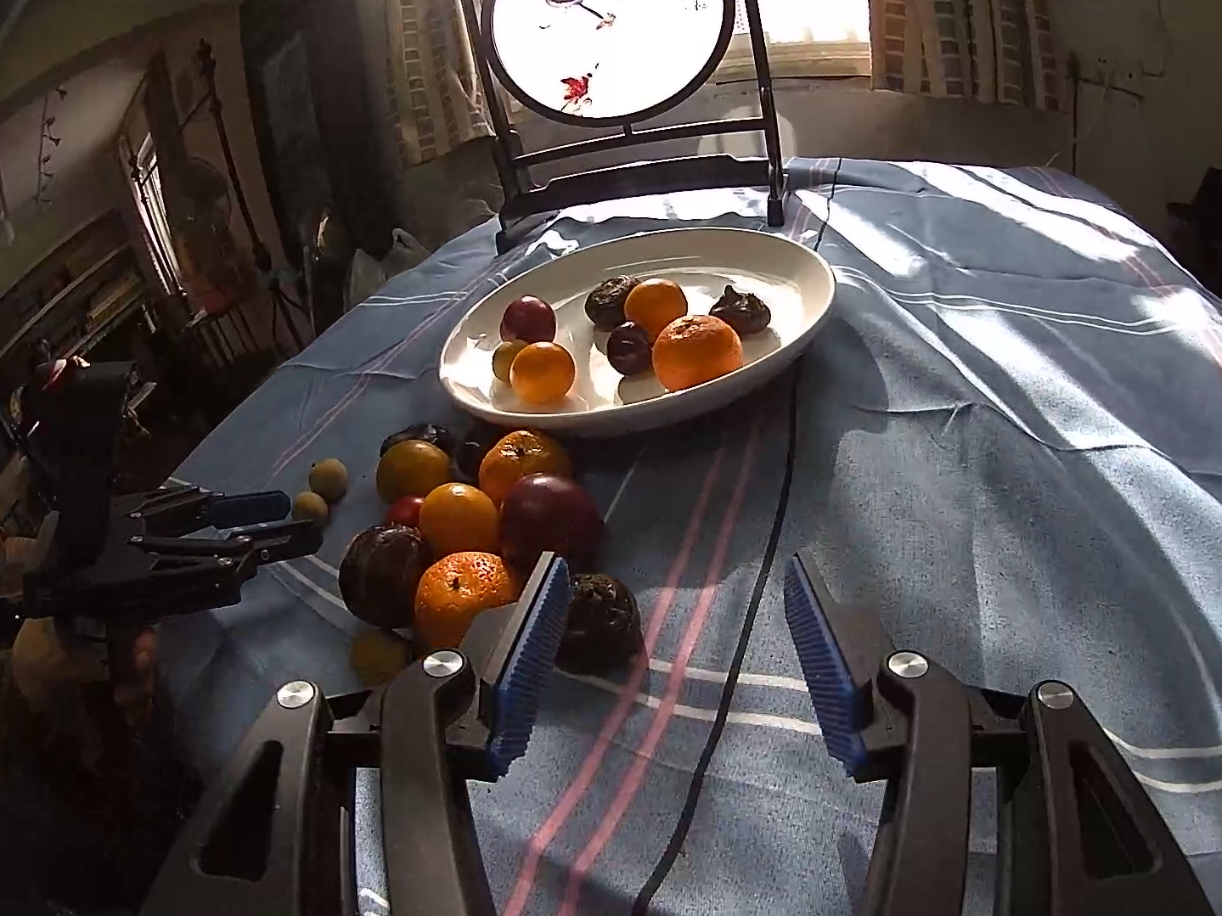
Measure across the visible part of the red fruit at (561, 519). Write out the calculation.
Physical size ≈ 3.9 cm
Endpoints: (500, 530), (599, 513)
Apparent size = √((599 - 500)² + (530 - 513)²) = 100 px
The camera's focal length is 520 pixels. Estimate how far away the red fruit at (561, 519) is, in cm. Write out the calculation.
Depth = focal length × physical size / apparent size = 520 × 3.9 / 100 = 20.3 cm
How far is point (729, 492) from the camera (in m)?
0.226
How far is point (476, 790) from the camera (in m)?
0.125
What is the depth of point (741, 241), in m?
0.387
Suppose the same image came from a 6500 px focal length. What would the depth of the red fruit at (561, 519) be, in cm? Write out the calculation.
Depth = focal length × physical size / apparent size = 6500 × 3.9 / 100 = 253.5 cm
